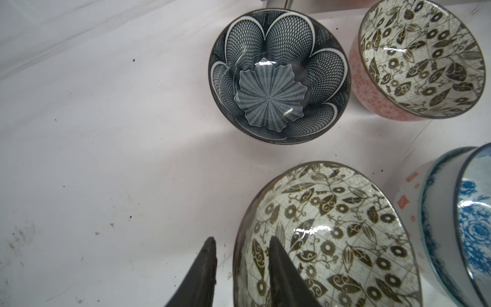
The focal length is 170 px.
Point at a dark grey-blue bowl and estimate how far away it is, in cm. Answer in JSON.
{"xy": [278, 70], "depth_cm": 18.2}
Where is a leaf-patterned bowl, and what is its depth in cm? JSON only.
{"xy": [331, 218], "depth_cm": 14.2}
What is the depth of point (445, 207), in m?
0.11
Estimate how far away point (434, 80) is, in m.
0.18
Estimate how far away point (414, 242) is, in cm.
12.6
